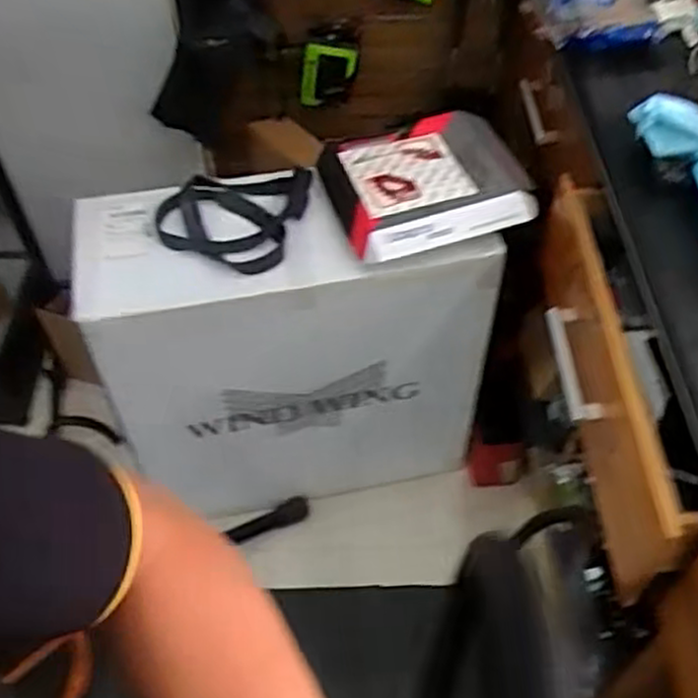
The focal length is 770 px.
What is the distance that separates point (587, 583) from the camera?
1.331 meters

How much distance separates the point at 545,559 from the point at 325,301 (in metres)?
0.609

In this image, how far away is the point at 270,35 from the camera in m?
1.310

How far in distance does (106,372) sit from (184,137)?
1.989 feet

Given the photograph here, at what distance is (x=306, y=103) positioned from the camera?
1.655m

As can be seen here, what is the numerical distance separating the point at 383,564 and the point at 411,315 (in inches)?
23.60

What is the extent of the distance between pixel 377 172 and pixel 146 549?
0.946 meters

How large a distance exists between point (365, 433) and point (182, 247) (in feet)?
1.768

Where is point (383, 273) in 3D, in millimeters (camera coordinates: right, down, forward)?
(54, -116, 1180)

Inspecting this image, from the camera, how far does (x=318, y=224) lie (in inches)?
48.12

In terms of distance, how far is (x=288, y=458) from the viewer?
1.526 meters

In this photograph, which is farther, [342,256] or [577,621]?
[577,621]

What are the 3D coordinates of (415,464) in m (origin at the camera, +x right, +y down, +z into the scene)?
(0.140, 0.243, 1.614)

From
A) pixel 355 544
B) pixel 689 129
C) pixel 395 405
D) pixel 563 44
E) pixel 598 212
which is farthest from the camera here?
pixel 355 544

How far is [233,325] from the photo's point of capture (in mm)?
1220

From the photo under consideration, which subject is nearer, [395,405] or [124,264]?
[124,264]

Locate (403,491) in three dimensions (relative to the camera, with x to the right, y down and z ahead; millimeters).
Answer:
(123, 321, 1730)

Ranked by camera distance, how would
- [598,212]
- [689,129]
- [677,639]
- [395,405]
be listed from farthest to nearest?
[395,405] → [598,212] → [689,129] → [677,639]

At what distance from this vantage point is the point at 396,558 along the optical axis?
1621mm

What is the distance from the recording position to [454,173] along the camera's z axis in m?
1.198

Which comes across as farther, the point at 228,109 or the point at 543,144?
the point at 228,109

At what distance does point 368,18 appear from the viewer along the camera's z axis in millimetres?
1551

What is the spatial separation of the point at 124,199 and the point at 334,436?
594 millimetres
